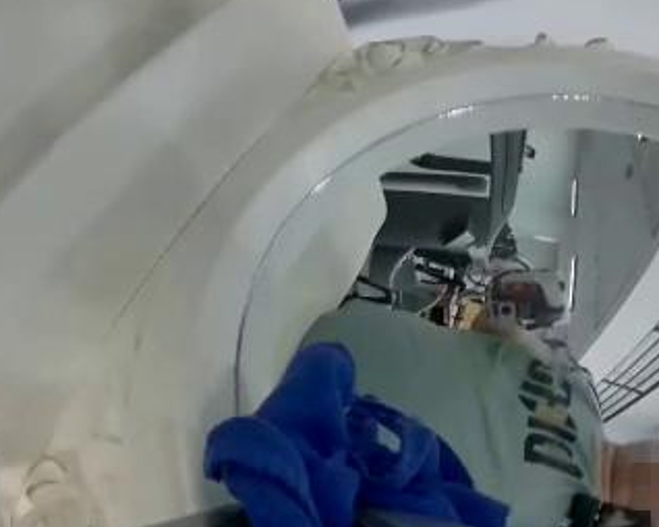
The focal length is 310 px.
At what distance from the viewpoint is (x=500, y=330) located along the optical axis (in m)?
0.598

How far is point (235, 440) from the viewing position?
0.081 m

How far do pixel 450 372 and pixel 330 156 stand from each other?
0.457m

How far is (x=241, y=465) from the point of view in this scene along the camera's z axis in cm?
7.6

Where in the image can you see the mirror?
(614, 299)

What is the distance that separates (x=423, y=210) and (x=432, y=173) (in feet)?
0.479

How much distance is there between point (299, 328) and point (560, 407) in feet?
1.738

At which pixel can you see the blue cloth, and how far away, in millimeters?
[313, 486], 79 millimeters

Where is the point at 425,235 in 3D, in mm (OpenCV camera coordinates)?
(324, -101, 1072)

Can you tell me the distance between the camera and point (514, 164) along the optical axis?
81.9 cm

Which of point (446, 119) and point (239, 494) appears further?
point (446, 119)

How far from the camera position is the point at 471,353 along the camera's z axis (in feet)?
1.860

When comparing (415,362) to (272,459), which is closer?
(272,459)

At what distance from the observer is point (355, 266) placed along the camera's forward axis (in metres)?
0.772

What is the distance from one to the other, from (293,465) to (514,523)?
1.815ft

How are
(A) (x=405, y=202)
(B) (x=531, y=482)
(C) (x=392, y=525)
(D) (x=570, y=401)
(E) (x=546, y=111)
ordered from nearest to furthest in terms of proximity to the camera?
(C) (x=392, y=525) < (E) (x=546, y=111) < (B) (x=531, y=482) < (D) (x=570, y=401) < (A) (x=405, y=202)

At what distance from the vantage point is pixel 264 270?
21.5 centimetres

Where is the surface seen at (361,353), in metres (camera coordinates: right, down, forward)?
(0.063, 0.168, 0.574)

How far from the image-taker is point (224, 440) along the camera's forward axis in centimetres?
8.1
